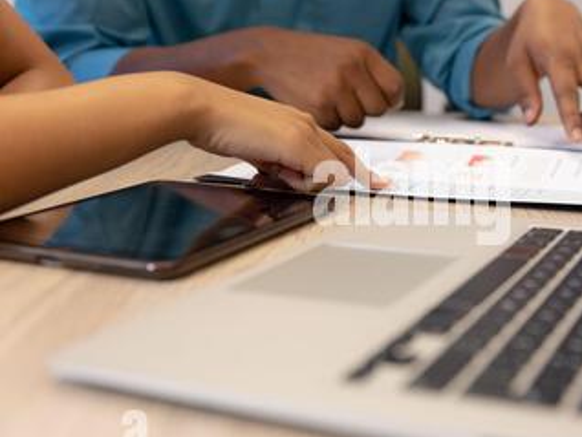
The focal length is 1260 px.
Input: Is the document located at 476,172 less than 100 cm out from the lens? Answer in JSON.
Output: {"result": true}
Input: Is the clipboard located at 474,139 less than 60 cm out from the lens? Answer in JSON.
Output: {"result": false}
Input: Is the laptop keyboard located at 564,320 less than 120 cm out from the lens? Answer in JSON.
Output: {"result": true}
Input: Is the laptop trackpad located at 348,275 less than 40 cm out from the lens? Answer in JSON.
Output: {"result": false}
